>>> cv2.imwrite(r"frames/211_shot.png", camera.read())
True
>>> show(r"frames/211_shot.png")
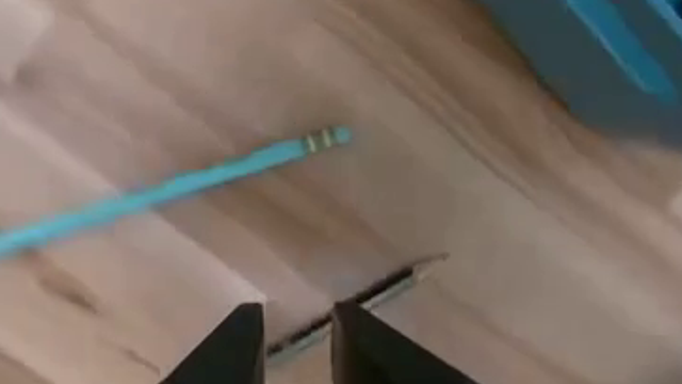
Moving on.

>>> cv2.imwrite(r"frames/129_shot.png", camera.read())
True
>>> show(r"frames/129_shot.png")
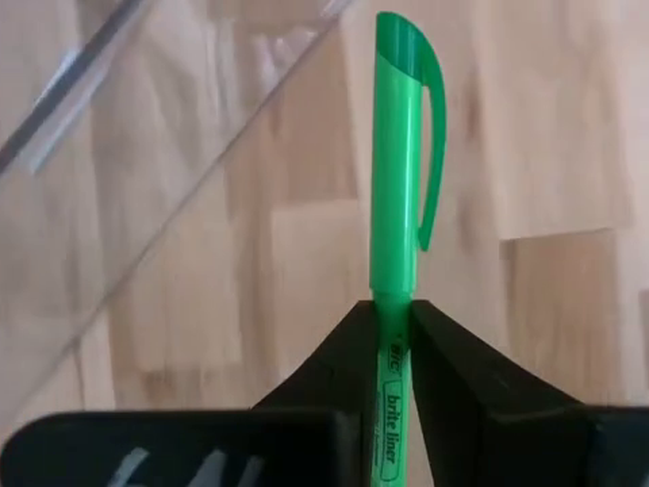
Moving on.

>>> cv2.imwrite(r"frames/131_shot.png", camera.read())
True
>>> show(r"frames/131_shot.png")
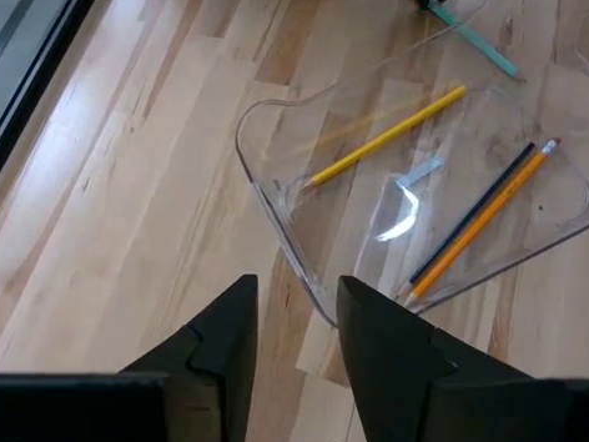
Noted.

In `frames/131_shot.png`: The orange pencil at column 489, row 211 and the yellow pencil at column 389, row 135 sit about 11 cm from each other.
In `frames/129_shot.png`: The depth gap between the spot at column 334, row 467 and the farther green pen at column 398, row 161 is 6 cm.
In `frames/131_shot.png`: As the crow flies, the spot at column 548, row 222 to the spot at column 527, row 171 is 5 cm.
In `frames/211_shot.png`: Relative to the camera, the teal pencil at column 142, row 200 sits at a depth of 25 cm.
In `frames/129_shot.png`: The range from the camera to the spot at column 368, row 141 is 14 cm.
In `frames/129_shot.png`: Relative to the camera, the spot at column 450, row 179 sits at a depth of 14 cm.
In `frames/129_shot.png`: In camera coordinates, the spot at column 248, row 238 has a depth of 15 cm.
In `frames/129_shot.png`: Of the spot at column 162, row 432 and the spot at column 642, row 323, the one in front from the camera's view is the spot at column 162, row 432.
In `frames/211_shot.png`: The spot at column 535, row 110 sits 27 cm from the camera.
